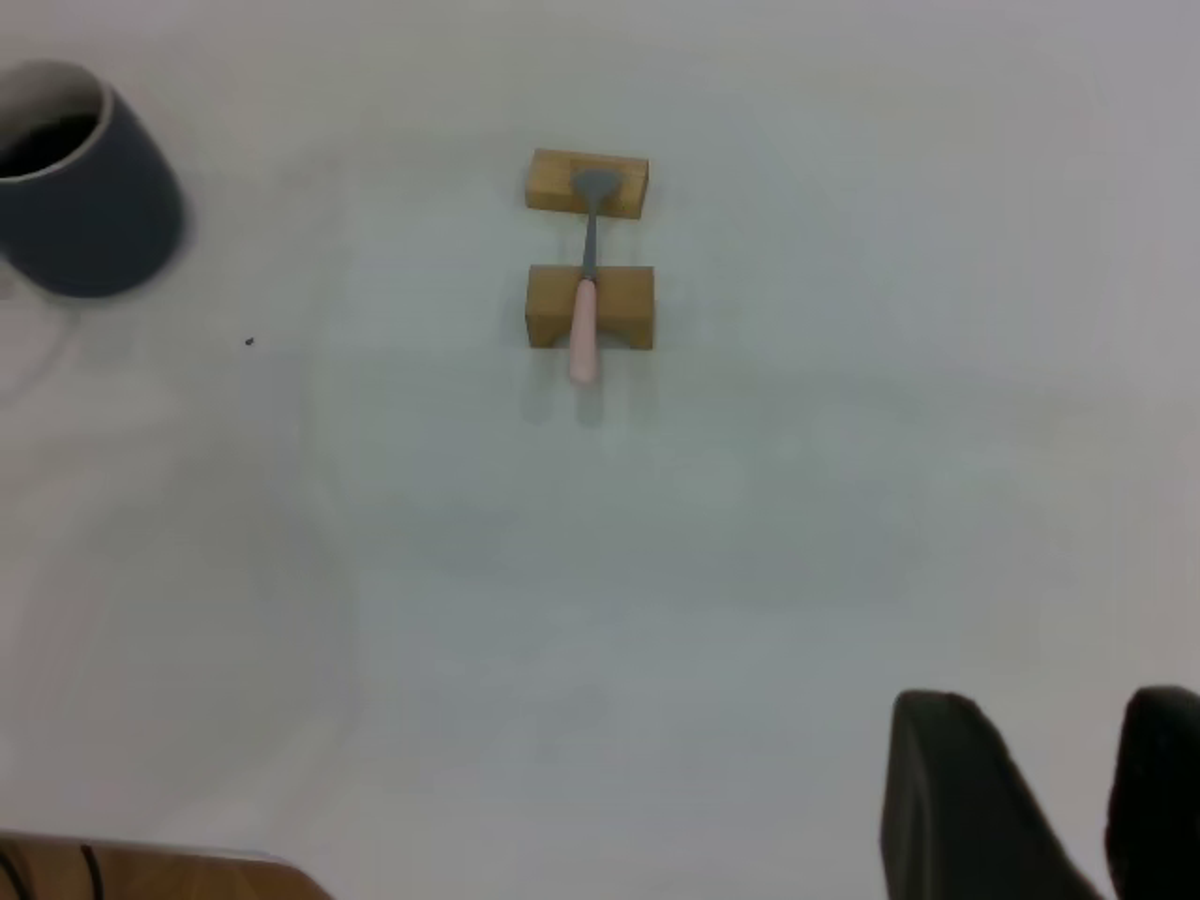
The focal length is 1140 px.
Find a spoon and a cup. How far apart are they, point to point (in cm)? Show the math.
Spoon: pixel (584, 299), depth ~ 52.6 cm
Cup: pixel (85, 179), depth ~ 50.2 cm
Difference across the image ~ 22.3 cm
Depth difference = 52.6 - 50.2 = 2.4 cm
Distance = sqrt(difference across the image**2 + depth difference**2) = sqrt(22.3**2 + 2.4**2) = 22.4 cm
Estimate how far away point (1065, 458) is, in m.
0.515
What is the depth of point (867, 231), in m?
0.576
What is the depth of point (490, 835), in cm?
44.8
